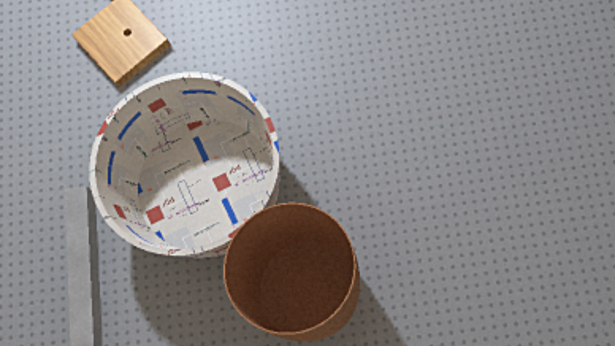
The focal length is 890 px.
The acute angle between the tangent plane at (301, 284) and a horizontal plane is 0 deg.
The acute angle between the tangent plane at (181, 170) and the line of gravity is 90 deg.
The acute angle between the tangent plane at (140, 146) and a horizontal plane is 79 deg.
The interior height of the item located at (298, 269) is 0.108 meters.
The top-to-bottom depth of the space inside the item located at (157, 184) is 0.072 meters.
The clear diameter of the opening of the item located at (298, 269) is 0.097 meters.
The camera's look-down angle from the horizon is 72 deg.
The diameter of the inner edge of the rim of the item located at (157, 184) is 0.147 meters.
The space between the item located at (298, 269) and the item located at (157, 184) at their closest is 0.007 meters.
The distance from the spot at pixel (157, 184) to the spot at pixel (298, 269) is 0.151 meters.
